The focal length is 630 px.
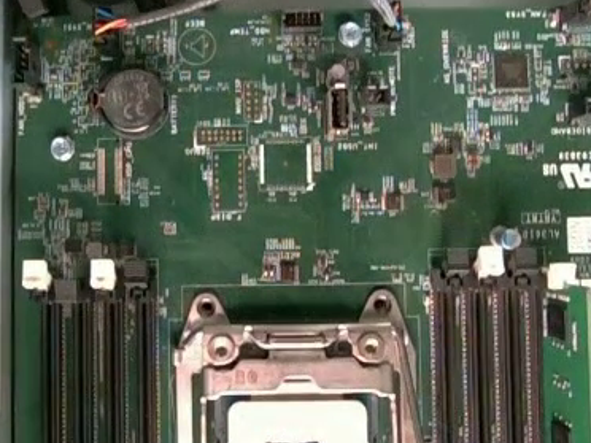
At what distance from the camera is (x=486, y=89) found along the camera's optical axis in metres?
0.207

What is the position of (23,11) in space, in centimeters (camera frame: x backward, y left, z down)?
(-19.8, 8.9, -6.9)

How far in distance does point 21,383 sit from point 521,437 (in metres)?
0.158

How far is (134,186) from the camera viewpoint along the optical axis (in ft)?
0.660

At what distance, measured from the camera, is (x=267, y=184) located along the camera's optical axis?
20.3 centimetres

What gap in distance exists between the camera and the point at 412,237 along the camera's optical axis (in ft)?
0.672

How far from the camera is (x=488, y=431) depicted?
20.0cm

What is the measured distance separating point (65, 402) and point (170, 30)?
125 mm

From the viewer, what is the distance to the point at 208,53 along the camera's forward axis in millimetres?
203

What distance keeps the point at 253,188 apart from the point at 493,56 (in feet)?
0.293

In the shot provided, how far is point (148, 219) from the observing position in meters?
0.201

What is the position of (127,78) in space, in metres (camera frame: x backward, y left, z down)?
(-0.196, 0.053, -0.046)

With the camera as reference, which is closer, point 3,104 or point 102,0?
point 3,104

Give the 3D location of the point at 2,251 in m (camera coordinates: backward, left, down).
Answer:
(-0.194, 0.093, 0.010)

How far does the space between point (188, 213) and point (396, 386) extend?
8.5 centimetres

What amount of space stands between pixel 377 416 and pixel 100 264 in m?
0.098

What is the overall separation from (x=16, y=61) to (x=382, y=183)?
0.123m

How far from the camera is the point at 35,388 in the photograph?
0.646 feet

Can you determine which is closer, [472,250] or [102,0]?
[472,250]

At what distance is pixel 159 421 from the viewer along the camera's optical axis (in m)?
0.198
